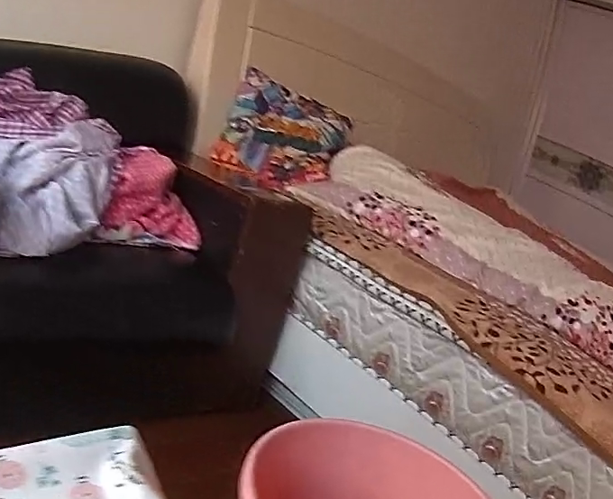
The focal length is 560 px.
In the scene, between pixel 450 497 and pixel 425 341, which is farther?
pixel 425 341

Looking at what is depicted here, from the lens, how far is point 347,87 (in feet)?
6.557

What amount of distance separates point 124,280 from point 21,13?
2.958 ft

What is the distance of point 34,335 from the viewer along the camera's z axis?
87.6cm

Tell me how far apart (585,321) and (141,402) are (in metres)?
0.996

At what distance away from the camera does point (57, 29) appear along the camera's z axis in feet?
4.616

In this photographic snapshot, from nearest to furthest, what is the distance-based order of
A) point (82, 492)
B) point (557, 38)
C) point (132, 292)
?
point (82, 492) → point (132, 292) → point (557, 38)

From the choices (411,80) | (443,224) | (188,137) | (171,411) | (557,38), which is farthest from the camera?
(557,38)

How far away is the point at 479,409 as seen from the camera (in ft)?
3.230

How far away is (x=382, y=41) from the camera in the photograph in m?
2.194

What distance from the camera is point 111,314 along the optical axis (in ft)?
3.248

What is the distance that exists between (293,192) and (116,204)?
1.917 feet

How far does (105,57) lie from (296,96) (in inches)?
23.56

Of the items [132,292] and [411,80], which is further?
[411,80]

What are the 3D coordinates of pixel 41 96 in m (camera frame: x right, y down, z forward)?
(-0.624, -0.411, 1.238)

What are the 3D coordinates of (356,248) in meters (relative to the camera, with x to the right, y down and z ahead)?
(0.116, -0.004, 1.285)

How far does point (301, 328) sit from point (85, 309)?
547 millimetres

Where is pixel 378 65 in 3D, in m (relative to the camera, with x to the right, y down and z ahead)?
(0.306, -0.722, 2.092)

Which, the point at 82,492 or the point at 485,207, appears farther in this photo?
the point at 485,207

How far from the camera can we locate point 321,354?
4.217ft

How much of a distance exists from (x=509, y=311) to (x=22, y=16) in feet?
4.726

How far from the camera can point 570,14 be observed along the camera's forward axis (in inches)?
117.19

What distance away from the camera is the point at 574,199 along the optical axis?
301.3 centimetres
